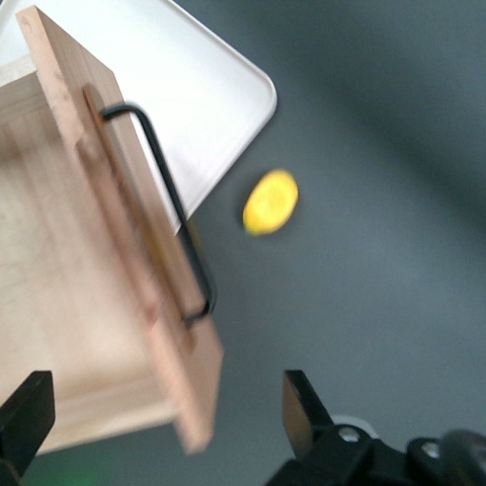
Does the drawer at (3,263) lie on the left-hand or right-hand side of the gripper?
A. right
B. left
B
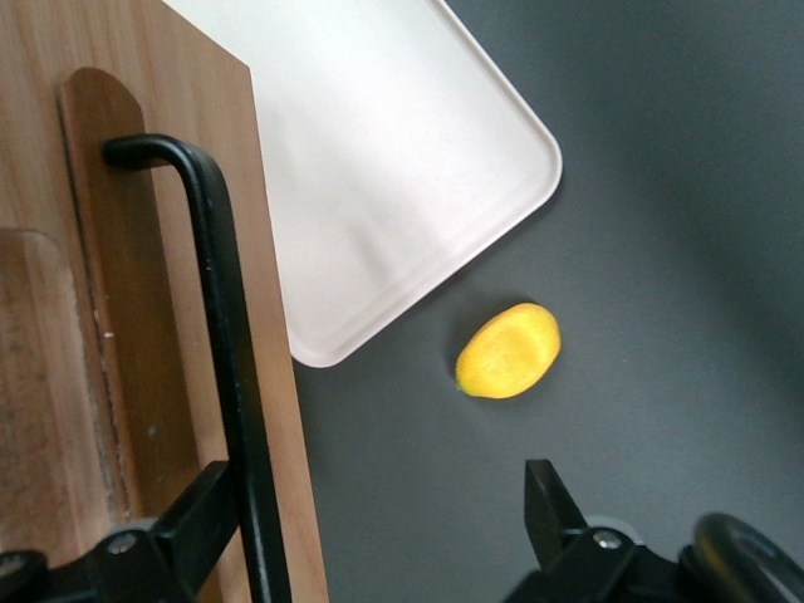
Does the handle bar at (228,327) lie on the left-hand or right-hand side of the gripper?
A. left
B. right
A
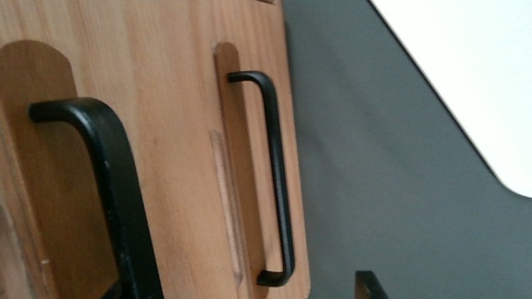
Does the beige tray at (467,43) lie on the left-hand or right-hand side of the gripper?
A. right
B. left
A
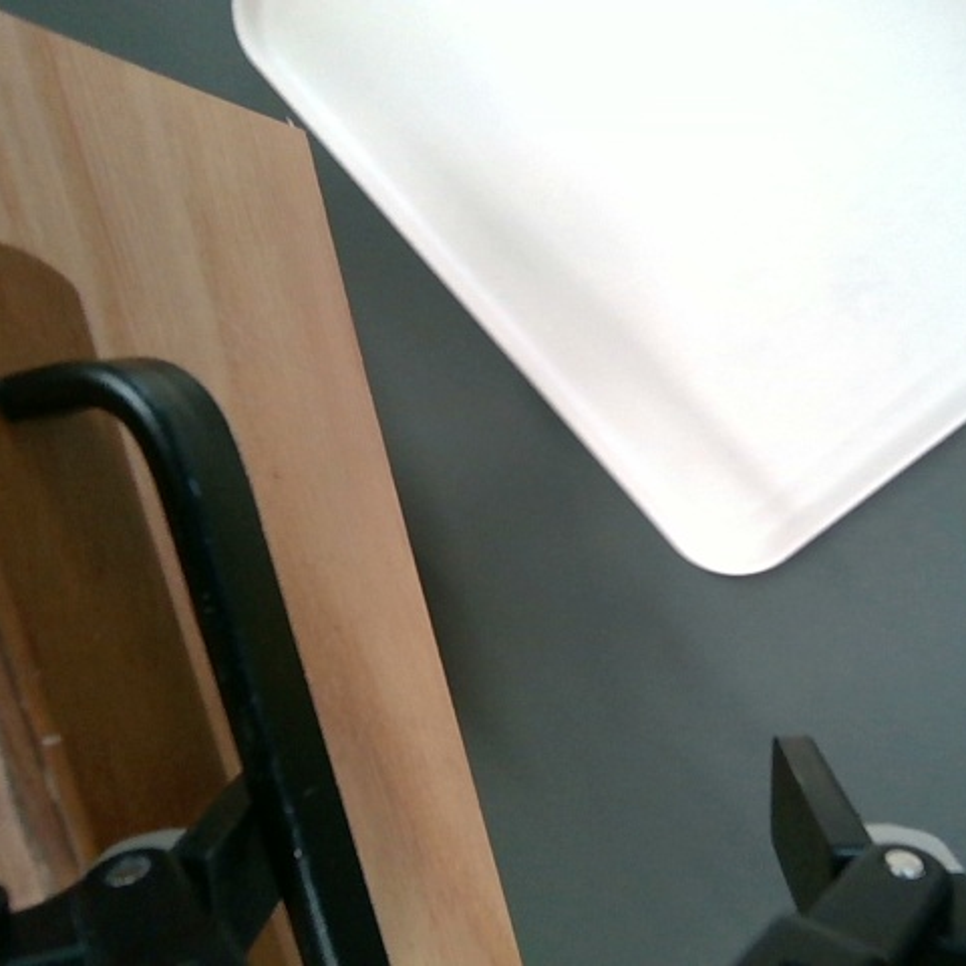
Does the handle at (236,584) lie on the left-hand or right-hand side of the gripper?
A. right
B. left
B
